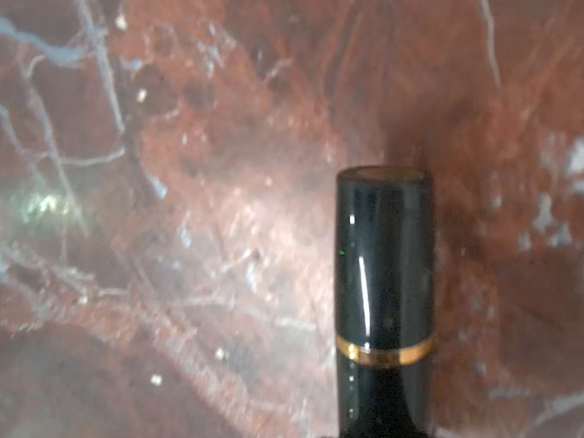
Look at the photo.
Q1. whats closer to the camera the black lipstick seen at (384, 291) or the spot at pixel (182, 262)
Answer in a sentence.
A1. Comparing how far the black lipstick seen at (384, 291) and the spot at pixel (182, 262) are from the camera, the nearer is the black lipstick seen at (384, 291).

Q2. Find the depth of the spot at pixel (544, 372). Answer in a sentence.
A2. Along the camera's viewing axis, the spot at pixel (544, 372) is 3.3 inches out.

Q3. How far into the scene is the spot at pixel (181, 383), counting from the camera? Answer in a sentence.
A3. The z-distance from the camera to the spot at pixel (181, 383) is 5.1 inches.

Q4. The spot at pixel (225, 219) — depth? Answer in a sentence.
A4. Along the camera's viewing axis, the spot at pixel (225, 219) is 4.3 inches out.

Q5. Work out how far the spot at pixel (71, 166) is from the camera's viewpoint. Answer in a sentence.
A5. The range from the camera to the spot at pixel (71, 166) is 4.9 inches.

Q6. Compute the depth of the spot at pixel (517, 96) in camera coordinates. Answer in a sentence.
A6. In this image, the depth of the spot at pixel (517, 96) is roughly 2.9 inches.

Q7. Tell me if the spot at pixel (493, 2) is beyond 7 inches from the camera. True or false?
A7. False.

Q8. Determine the distance from the spot at pixel (182, 262) to the black lipstick seen at (384, 291). Answer in a sentence.
A8. The 3D distance between the spot at pixel (182, 262) and the black lipstick seen at (384, 291) comes to 2.5 inches.

